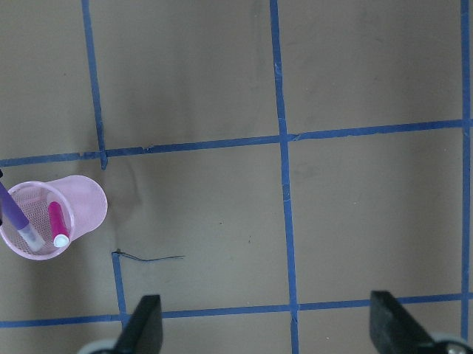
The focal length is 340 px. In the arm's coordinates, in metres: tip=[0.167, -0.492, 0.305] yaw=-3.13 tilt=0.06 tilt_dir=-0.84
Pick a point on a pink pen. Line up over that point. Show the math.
Pink pen: pixel (56, 219)
Going straight down, the gripper lands at: (257, 204)
Error right in the picture ≈ -0.226 m
Error up in the picture ≈ 0.001 m
Picture right, in the arm's axes = (cos(yaw), sin(yaw)) = (cos(-3.13), sin(-3.13)) = (-1.000, -0.012)
Picture up, in the arm's axes = (-sin(yaw), cos(yaw)) = (0.012, -1.000)
Move = error right × picture right + error up × picture up = -0.226 × (-1.000, -0.012) + 0.001 × (0.012, -1.000) = (0.226, 0.002) m
Goal = tip + move = (0.167, -0.492) + (0.226, 0.002) = (0.393, -0.490) m
Distance to move = √(0.226² + 0.002²) = 0.226 m
Lined up before moving (within 0.02 m)? 0.226 ≥ 0.02, so no
